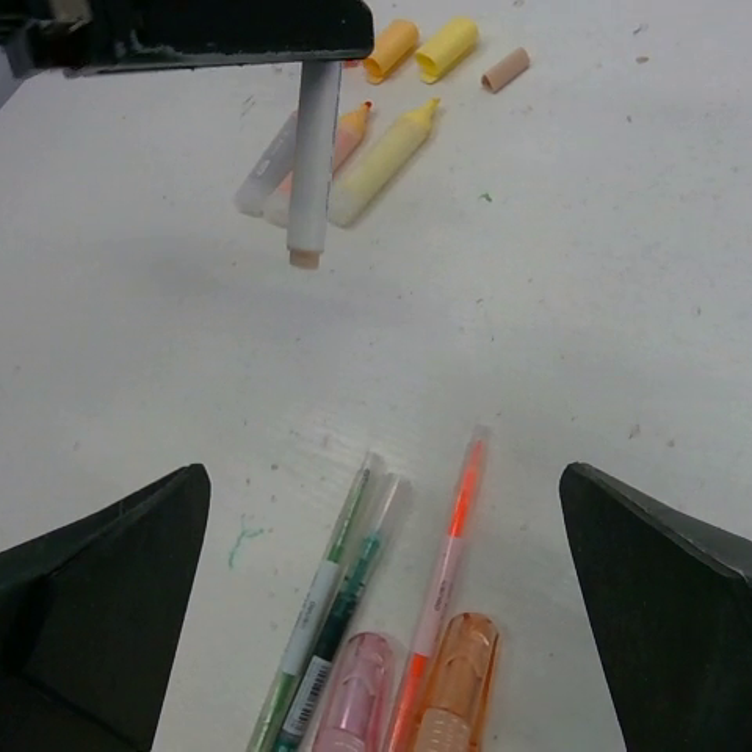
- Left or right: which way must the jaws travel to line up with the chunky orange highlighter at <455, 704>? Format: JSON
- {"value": "right"}
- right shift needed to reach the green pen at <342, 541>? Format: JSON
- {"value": false}
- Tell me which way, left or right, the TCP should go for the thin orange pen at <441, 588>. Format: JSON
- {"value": "right"}
